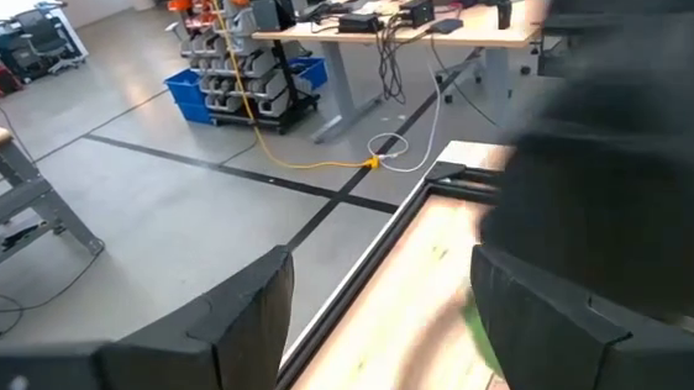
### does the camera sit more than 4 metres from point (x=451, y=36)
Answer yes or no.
No.

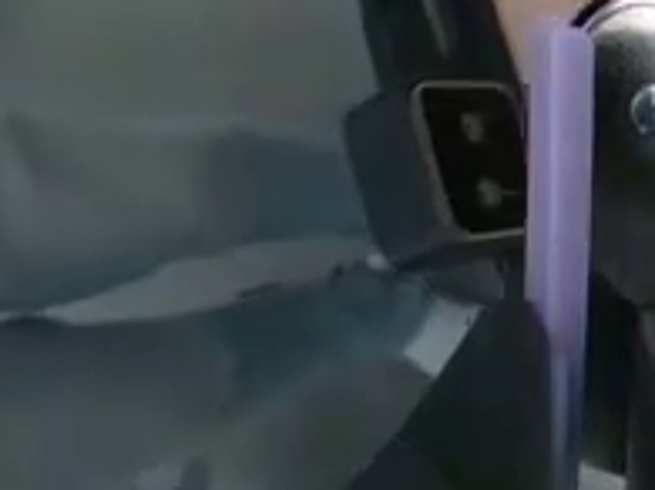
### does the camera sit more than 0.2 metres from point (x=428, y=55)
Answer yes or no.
Yes.

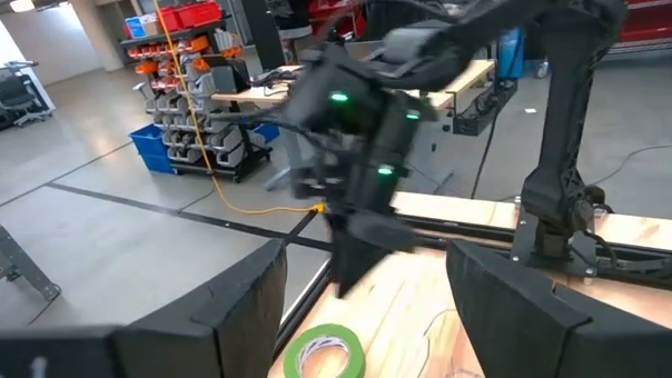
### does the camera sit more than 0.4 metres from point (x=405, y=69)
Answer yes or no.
No.

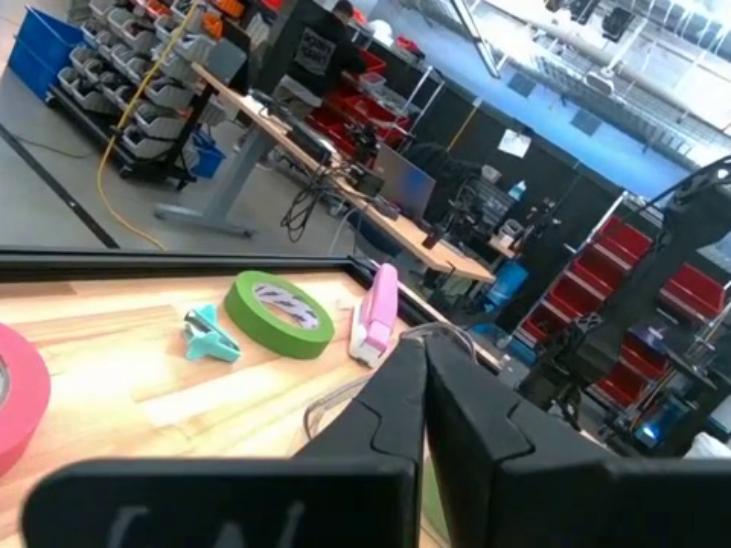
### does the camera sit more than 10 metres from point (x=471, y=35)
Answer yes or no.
No.

